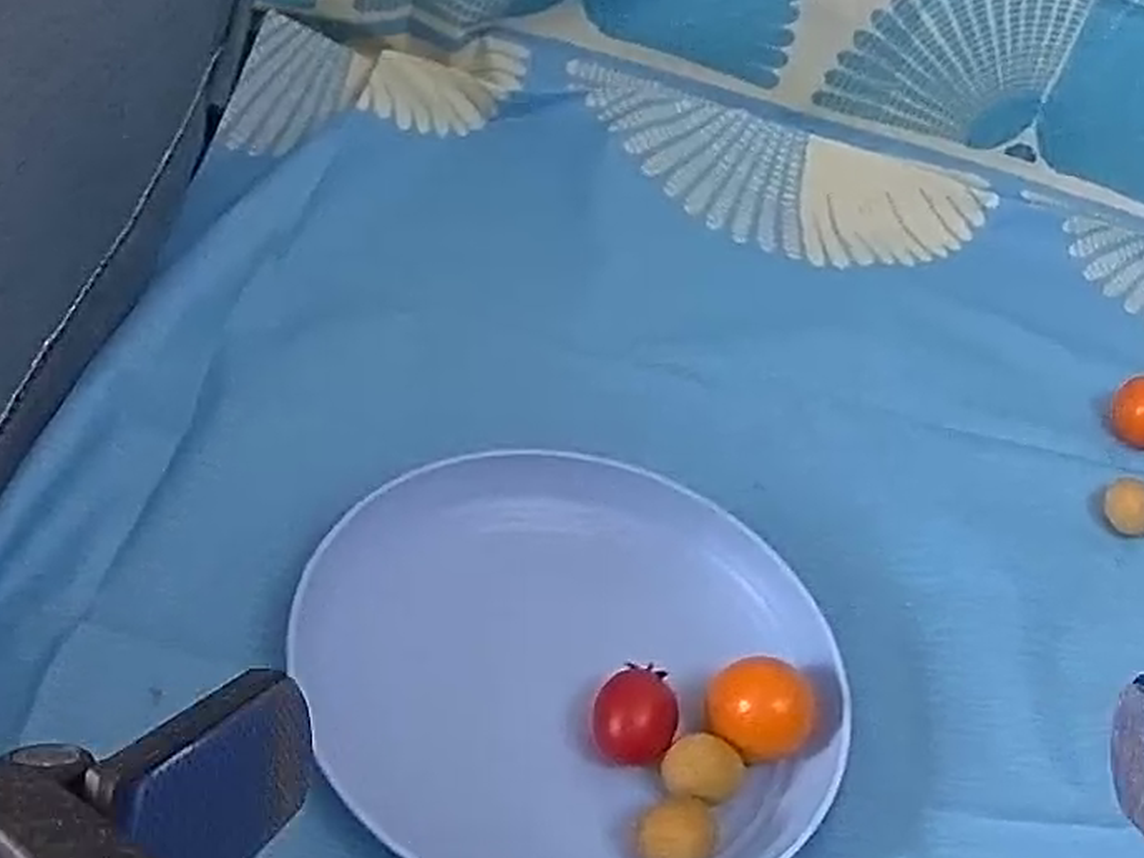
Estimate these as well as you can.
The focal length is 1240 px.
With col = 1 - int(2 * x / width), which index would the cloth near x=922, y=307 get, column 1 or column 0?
Column 0
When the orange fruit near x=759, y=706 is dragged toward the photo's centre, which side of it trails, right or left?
Right
